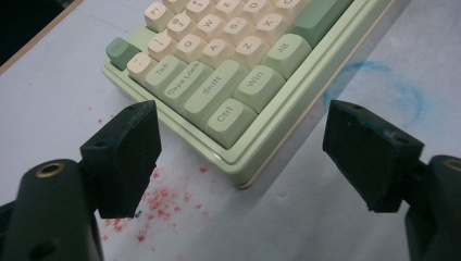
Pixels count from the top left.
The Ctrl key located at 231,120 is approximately 2.1 cm in width.
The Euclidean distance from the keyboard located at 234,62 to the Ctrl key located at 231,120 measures 3.5 cm.
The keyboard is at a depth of 12.6 cm.
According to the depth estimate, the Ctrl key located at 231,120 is 11.1 cm from the camera.
